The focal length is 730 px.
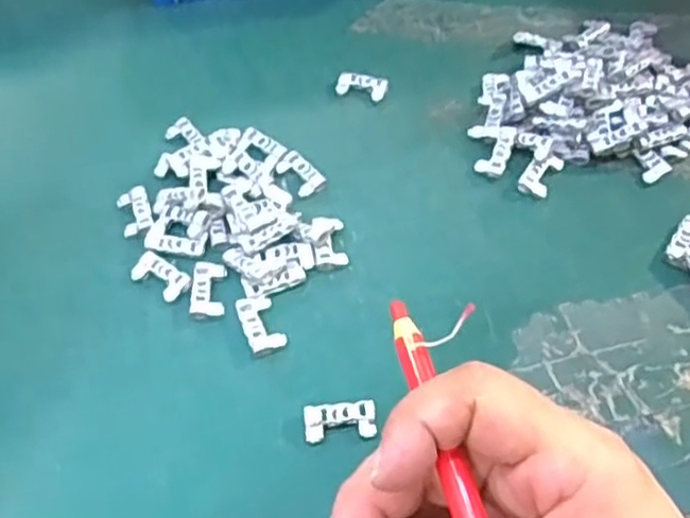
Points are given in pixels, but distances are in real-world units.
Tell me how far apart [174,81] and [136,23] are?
0.245 feet

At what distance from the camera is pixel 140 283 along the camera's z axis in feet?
1.192

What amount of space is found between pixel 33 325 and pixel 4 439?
2.26 inches

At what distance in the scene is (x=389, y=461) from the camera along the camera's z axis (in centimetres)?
19.3

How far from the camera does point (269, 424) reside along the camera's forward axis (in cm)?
31.6

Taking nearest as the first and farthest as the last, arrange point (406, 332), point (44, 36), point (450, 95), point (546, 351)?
point (406, 332)
point (546, 351)
point (450, 95)
point (44, 36)

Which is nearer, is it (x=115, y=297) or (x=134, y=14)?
(x=115, y=297)

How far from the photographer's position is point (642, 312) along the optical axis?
345mm

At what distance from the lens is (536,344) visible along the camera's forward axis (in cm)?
33.6

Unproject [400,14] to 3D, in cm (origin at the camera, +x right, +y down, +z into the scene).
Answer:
(3.7, -16.4, 49.0)

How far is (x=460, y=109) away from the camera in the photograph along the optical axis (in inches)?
17.07

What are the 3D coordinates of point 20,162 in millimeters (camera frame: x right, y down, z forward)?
(-187, -55, 421)

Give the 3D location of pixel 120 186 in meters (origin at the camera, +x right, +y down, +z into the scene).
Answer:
(-0.124, -0.040, 0.403)

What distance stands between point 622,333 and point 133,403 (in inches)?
8.86

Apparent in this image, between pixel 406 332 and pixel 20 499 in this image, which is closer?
pixel 406 332

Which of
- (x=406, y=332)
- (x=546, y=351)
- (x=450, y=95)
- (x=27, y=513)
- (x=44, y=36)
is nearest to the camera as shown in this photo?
(x=406, y=332)

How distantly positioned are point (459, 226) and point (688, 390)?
132 millimetres

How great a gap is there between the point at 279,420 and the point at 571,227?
179mm

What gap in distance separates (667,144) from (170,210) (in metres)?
0.270

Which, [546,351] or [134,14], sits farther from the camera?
[134,14]

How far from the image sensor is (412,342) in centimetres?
22.2

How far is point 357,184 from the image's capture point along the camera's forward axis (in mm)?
400

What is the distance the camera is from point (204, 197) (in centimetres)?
38.3
